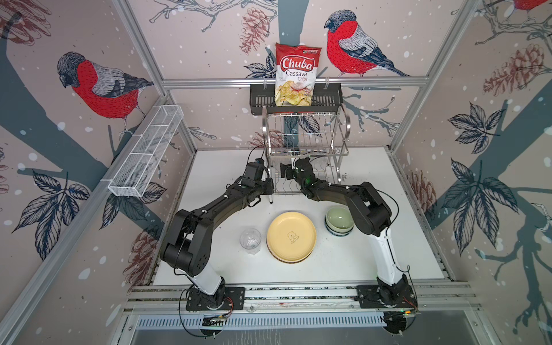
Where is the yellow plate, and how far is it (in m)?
(291, 237), 0.862 m
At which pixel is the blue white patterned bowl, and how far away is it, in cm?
(339, 234), 83.2 cm
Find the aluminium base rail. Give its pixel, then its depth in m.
(333, 304), 0.736 m
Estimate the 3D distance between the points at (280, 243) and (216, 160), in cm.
63.0
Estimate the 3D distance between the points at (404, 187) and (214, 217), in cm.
97.4
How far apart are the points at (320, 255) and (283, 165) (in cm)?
40.3
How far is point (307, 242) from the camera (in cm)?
84.5
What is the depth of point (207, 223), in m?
0.472
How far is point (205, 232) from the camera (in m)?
0.457
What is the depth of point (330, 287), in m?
0.778
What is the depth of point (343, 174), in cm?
111.5
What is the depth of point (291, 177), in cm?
94.5
